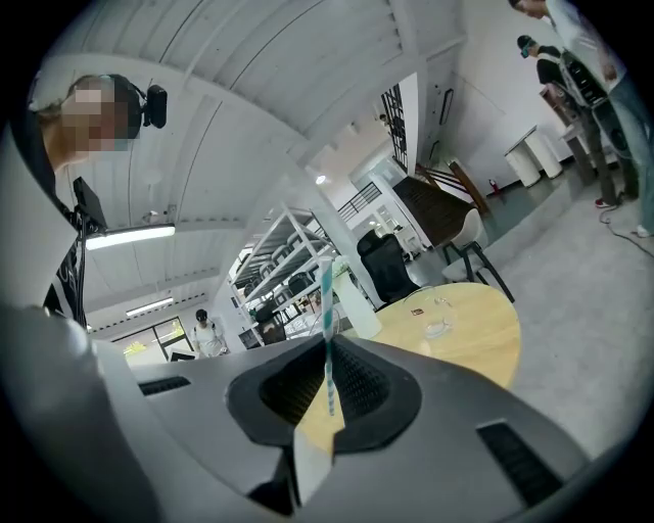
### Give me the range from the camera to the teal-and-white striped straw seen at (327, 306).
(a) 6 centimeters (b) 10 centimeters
b

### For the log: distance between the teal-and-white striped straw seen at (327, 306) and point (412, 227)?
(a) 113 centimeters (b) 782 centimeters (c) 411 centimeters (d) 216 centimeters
c

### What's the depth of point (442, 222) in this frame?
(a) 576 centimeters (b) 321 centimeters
b

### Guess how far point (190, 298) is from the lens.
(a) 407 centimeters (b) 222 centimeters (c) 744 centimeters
a

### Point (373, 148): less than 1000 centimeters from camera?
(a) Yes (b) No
a

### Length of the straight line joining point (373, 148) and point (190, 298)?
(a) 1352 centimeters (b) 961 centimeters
b

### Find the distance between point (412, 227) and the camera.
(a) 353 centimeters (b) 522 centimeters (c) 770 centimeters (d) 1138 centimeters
a

